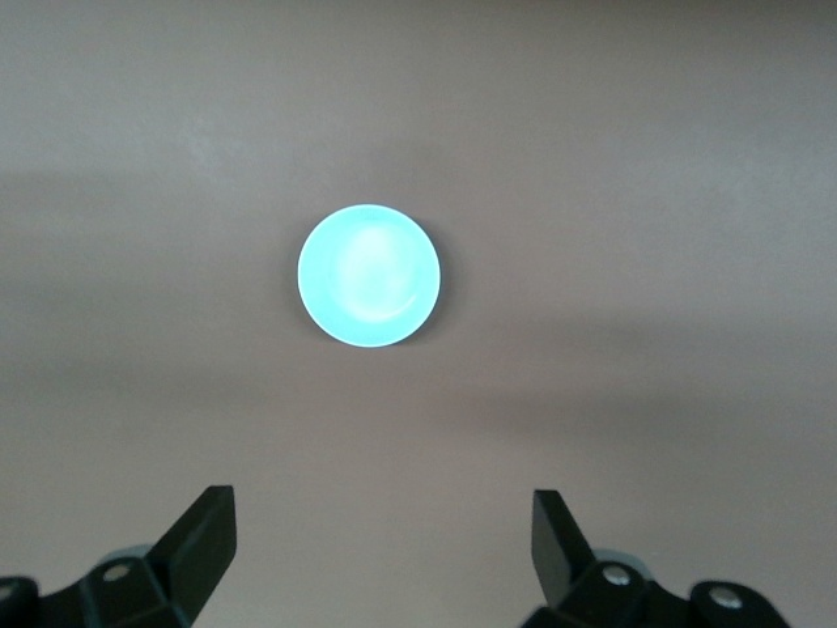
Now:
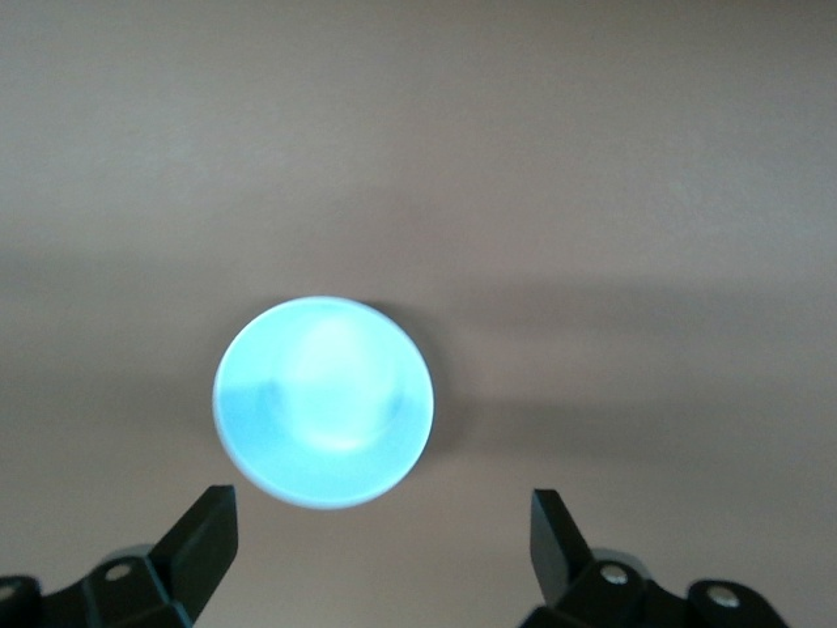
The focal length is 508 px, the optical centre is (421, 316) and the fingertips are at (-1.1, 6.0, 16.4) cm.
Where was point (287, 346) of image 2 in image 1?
[339, 246]
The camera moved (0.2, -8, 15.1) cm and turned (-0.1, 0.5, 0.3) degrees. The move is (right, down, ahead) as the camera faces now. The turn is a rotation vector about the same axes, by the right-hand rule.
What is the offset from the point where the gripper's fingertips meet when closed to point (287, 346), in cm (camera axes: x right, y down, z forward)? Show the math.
In image 1: (339, 246)
Lens distortion: small
Corrected for the turn = (339, 246) rotated by (0.1, -0.5, -0.3) degrees = (334, 245)
Disparity in y = 245 − 346 = -101 px
Pixels from centre = 245 − 316 = -71 px
Depth = (focal length × move down − pixels from centre × move ahead) ÷ disparity = (508 × (-8) − (-71) × 15.1) ÷ (-101) = (-4064 − (-1072.1)) ÷ (-101) = -2991.9 ÷ (-101) = 29.6 cm
Right of the camera = (x − centre x) × depth ÷ focal length = (287 − 421) × 29.6 ÷ 508 = -7.8 cm
Down from the camera = (y − centre y) × depth ÷ focal length = (346 − 316) × 29.6 ÷ 508 = 1.7 cm
From the fingertips = (right, down, depth) − fingertips = (-7.8, 1.7, 29.6) − (-1.1, 6.0, 16.4) = (-6.7, -4.3, 13.2) cm
Between the fingers? no
